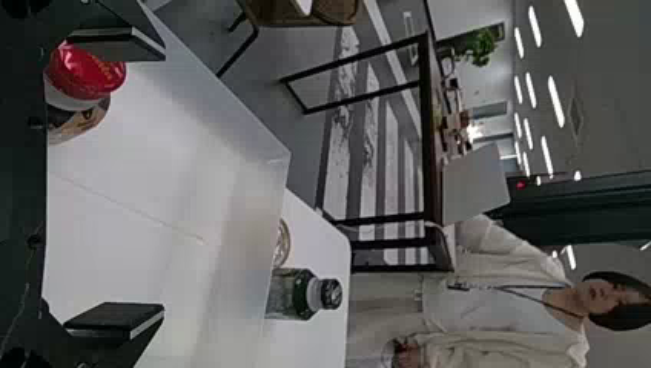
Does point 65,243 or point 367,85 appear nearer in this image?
point 65,243

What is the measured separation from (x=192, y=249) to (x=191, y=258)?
0.035 feet

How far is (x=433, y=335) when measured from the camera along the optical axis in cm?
138.1

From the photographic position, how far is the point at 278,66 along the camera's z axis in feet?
7.243

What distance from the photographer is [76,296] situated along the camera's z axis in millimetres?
275

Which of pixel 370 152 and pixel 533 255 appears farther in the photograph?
pixel 370 152

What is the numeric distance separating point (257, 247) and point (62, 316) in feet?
0.616

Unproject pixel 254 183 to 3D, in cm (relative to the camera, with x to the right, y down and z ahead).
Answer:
(-9.6, 0.1, 44.7)

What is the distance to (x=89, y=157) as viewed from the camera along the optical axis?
0.982 feet

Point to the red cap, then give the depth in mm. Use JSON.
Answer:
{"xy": [85, 71], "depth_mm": 173}

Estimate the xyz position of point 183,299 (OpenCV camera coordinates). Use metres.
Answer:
(-0.158, 0.130, 0.368)

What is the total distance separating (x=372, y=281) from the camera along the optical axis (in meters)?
1.573

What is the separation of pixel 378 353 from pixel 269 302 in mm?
1199

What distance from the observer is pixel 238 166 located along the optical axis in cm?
47.5

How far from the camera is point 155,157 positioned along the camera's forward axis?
361mm

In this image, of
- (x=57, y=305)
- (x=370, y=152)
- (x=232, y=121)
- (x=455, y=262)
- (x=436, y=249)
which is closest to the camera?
(x=57, y=305)

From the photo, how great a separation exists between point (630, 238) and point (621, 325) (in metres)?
0.441

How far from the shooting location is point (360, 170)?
331.7cm
